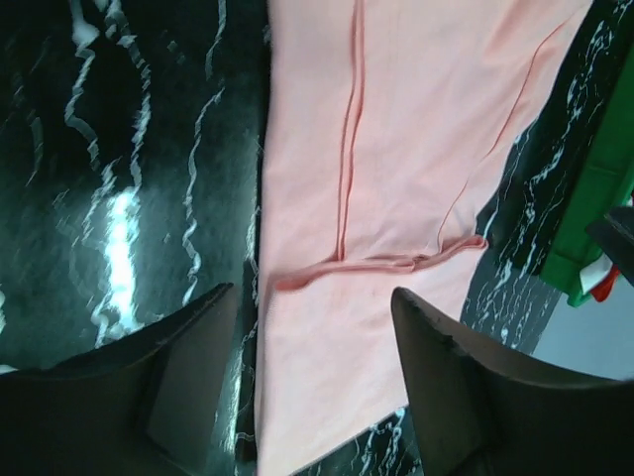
- How far does the spot at (269, 382) lie from the point of view of this shot? In m, please. Tell me briefly.
- The spot at (269, 382) appears at a camera distance of 0.287 metres.
- How far does the spot at (503, 415) lie from the point of view of this shot? In m, please. Tell me briefly.
- The spot at (503, 415) appears at a camera distance of 0.061 metres.
- How far does the spot at (70, 354) lie from the point of view of this shot? In m, please. Tell me briefly.
- The spot at (70, 354) appears at a camera distance of 0.199 metres.
- How far does the spot at (571, 385) lie from the point of view of this shot? In m, please. Tell me briefly.
- The spot at (571, 385) appears at a camera distance of 0.046 metres.
- How far does the spot at (226, 439) lie from the point of view of this shot? In m, please. Tell me briefly.
- The spot at (226, 439) appears at a camera distance of 0.302 metres.
- How far does the spot at (287, 138) lie from the point of view of this shot? In m, please. Tell me briefly.
- The spot at (287, 138) appears at a camera distance of 0.218 metres.
